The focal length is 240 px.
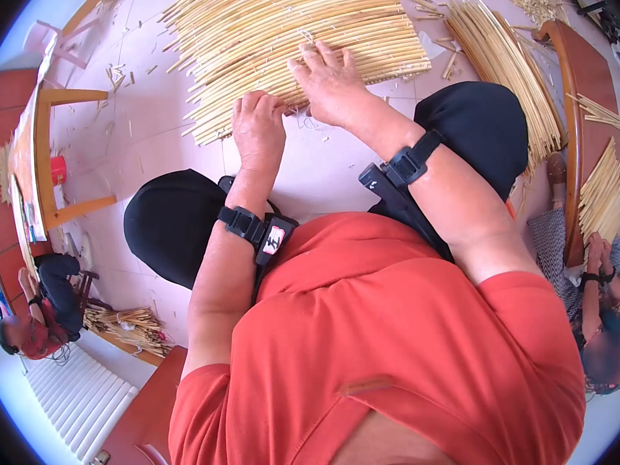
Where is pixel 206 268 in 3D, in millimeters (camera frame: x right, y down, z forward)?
(-142, 50, 303)

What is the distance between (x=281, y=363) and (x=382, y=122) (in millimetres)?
257

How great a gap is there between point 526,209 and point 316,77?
864 millimetres

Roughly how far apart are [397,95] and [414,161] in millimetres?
469

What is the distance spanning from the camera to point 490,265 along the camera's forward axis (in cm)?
18.4

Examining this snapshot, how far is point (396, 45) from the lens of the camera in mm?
274

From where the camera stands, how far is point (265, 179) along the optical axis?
1.057ft

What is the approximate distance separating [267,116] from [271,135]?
0.027 m

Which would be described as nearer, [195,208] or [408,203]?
[408,203]

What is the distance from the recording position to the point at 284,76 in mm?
324

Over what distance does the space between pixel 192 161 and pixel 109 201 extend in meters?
0.584

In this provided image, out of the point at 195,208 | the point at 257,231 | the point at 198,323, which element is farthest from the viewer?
the point at 195,208

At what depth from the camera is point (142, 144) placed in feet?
2.325

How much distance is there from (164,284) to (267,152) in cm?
93.3

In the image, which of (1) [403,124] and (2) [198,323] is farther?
(2) [198,323]

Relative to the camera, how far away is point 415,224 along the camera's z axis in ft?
1.026

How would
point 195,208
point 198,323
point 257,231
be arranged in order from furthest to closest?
point 195,208
point 257,231
point 198,323

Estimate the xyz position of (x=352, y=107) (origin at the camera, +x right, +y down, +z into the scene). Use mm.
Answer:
(48, -143, 244)

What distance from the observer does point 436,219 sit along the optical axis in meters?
0.262

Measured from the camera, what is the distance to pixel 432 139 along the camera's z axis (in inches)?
9.09

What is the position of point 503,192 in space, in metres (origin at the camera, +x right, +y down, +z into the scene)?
(0.275, -0.054, 0.253)

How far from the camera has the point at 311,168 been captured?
67.9 centimetres
